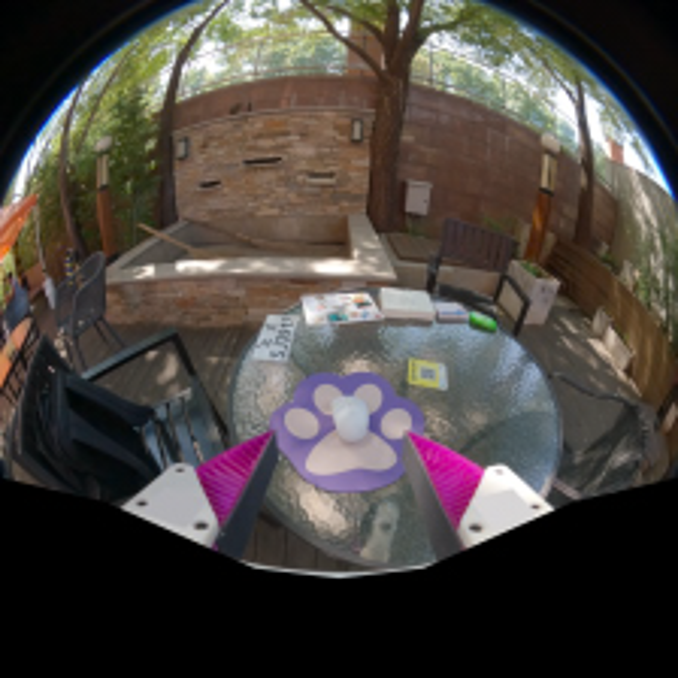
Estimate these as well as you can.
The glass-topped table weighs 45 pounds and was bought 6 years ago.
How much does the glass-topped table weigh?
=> 45 pounds
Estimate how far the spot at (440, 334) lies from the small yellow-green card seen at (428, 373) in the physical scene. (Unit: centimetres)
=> 16.7 cm.
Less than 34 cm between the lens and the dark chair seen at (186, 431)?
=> No.
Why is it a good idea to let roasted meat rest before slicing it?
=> Resting helps the meat keep more of its juices when it is cut.
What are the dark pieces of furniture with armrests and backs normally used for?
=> They are normally used for sitting on.
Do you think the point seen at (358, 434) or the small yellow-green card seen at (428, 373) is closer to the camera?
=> The point seen at (358, 434).
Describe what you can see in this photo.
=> A gripper with bright pink fingers reaches over a round glass table holding a purple paw-shaped mat with a rounded white object on it, a yellow card and some printed items. Dark chairs stand around the table on an outdoor patio. Behind it are a stone-faced wall with a raised basin, and several trees.
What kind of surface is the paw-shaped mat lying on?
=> It is lying on a round table with a textured glass top.
